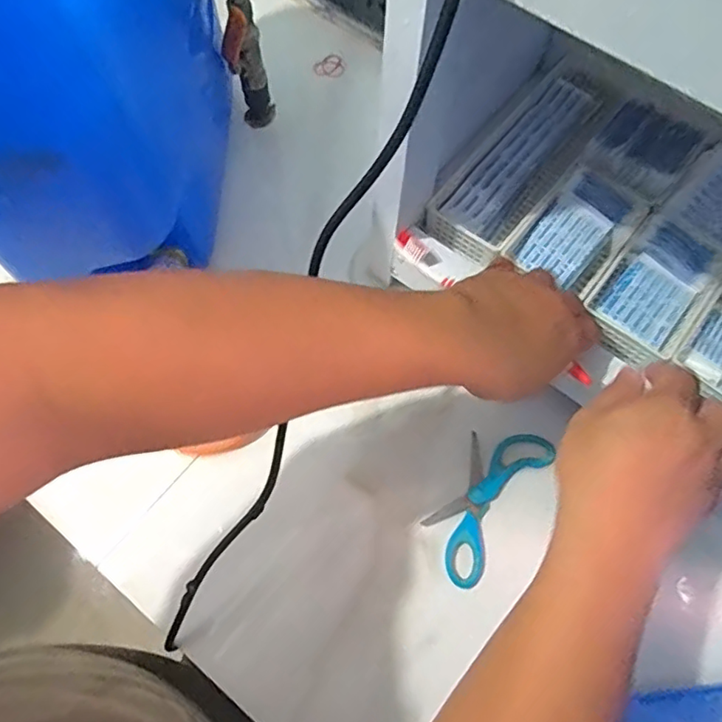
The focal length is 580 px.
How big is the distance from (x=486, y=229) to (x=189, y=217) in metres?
0.251

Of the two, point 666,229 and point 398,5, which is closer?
point 398,5

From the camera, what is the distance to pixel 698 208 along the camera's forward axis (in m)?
0.494

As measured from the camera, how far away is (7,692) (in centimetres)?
31.6

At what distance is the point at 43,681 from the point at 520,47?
62.3cm

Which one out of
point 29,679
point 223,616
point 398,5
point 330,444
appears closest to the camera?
point 398,5

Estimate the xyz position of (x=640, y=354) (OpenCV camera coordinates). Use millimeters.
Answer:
(220, -5, 454)

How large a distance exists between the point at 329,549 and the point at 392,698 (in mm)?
118

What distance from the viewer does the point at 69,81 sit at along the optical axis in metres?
0.326

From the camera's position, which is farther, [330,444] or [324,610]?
[330,444]

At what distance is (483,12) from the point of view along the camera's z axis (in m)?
0.535

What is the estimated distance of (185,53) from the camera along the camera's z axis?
1.431 ft

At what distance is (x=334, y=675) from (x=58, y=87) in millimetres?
431

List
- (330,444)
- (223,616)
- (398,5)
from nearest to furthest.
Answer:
(398,5), (223,616), (330,444)

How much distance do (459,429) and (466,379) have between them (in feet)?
0.581

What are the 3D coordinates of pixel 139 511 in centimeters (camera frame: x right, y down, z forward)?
(-18.1, 12.4, 47.3)

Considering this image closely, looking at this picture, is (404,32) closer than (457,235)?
Yes

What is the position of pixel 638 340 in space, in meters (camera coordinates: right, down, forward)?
(0.219, -0.016, 0.456)

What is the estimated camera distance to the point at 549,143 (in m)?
0.538

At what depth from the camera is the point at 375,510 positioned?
48.8cm

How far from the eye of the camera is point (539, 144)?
53.5cm

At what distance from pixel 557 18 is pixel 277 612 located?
435mm

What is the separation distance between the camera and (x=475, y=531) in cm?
47.5
